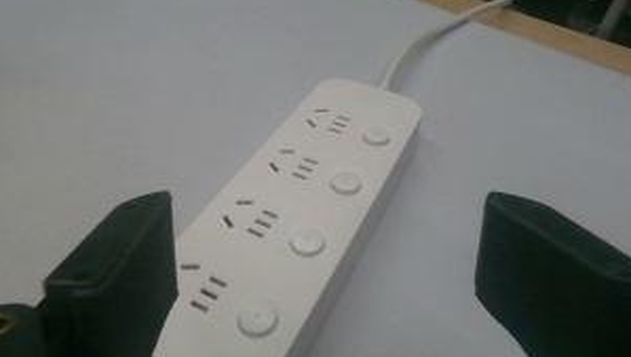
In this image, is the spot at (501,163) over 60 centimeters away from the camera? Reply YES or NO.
NO
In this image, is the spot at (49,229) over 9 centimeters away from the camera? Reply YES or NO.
YES
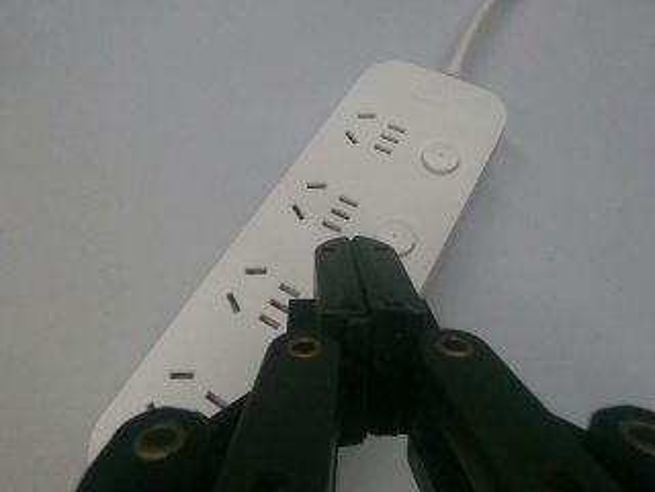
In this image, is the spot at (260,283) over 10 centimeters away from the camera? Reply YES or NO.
YES
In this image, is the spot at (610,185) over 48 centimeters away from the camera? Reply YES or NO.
NO
